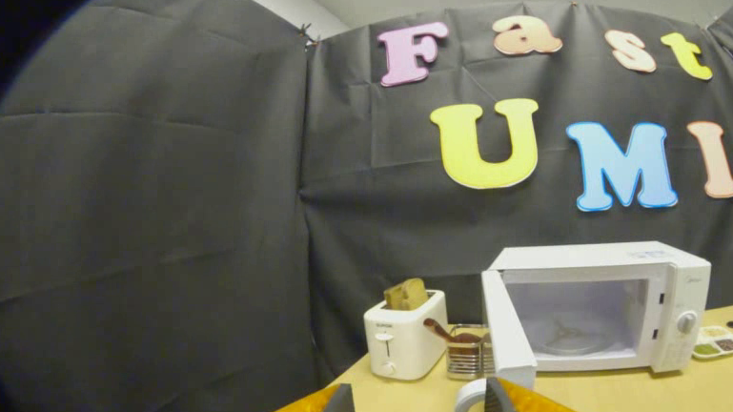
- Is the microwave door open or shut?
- The microwave door is open.
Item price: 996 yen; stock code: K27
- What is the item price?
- 996 yen
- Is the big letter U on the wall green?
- No, the letter U is yellow.
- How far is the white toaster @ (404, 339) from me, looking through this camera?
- ~0.550 m
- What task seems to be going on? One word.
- Cooking
